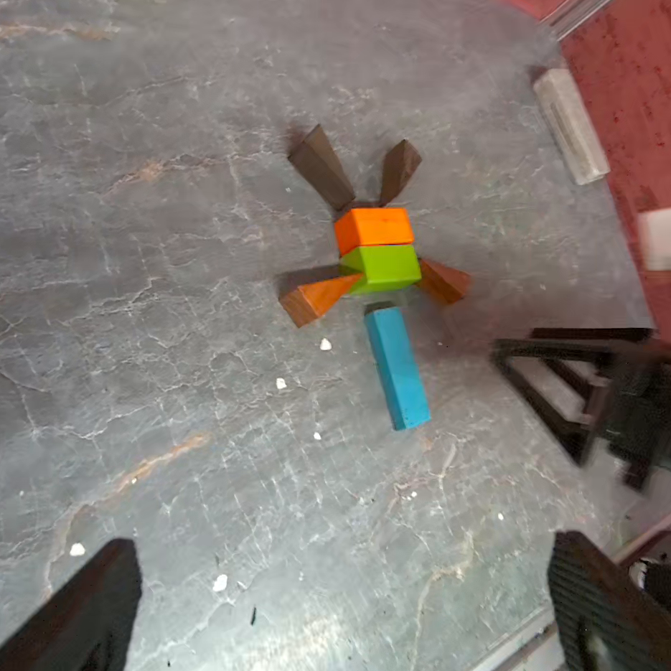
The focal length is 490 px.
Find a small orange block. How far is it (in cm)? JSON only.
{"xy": [372, 226], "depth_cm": 39.5}
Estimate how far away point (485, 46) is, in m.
0.68
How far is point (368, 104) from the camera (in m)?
0.49
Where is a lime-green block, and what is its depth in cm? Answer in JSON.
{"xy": [390, 268], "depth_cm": 39.4}
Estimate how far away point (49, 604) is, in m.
0.07
